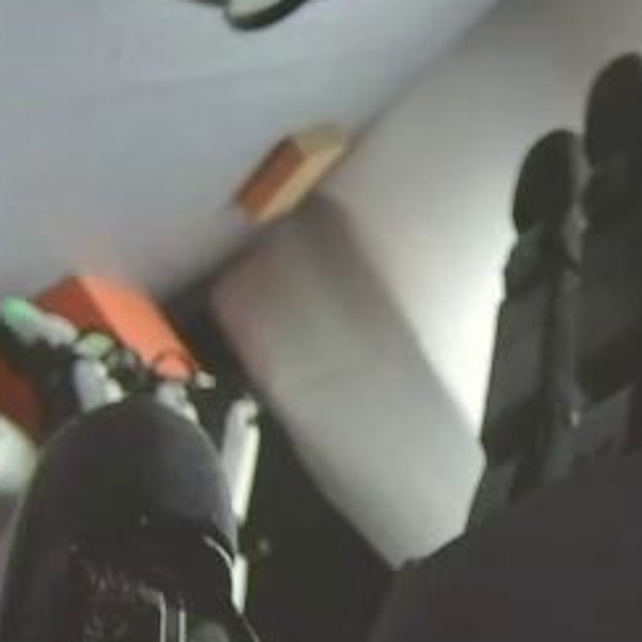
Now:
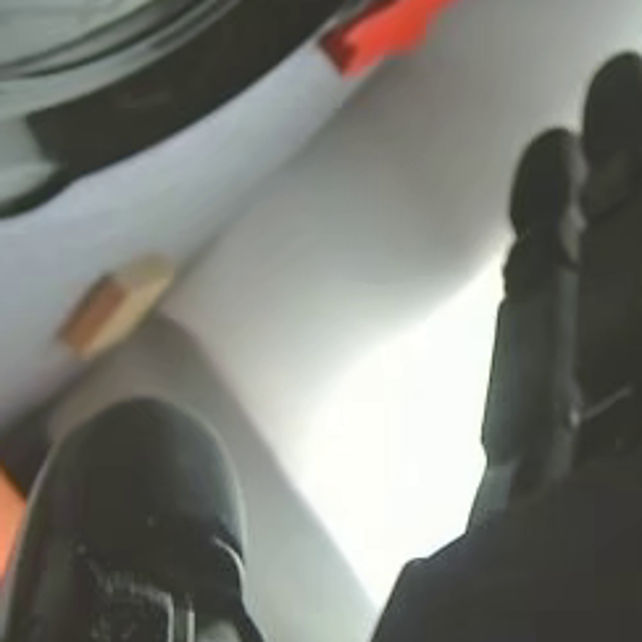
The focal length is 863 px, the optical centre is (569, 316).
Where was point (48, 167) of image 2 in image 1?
out of view
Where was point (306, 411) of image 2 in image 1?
[449, 291]
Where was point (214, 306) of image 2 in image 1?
[372, 184]
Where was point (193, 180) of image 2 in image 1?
[376, 42]
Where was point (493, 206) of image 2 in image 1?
out of view
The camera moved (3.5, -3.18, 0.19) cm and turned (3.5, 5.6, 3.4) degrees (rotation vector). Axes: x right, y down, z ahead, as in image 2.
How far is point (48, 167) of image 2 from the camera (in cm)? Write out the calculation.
Match in image 1: out of view, so can't triangulate
Depth by eye ≈ 23.5 cm
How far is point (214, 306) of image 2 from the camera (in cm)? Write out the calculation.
Match in image 1: (372, 184)
Lens distortion: small
Without the rotation = (372, 184) rotated by (-3.5, -5.6, -3.4) degrees = (277, 249)
Shift in x = 277 - 214 = 63 px
Pixels from centre = 277 - 569 = -292 px
Depth = (focal length × move right - pixels from centre × move ahead) / shift = (863 × 3.5 - (-292) × 0.19) / 63 = (3020.5 - (-55.48)) / 63 = 3075.98 / 63 = 48.8 cm
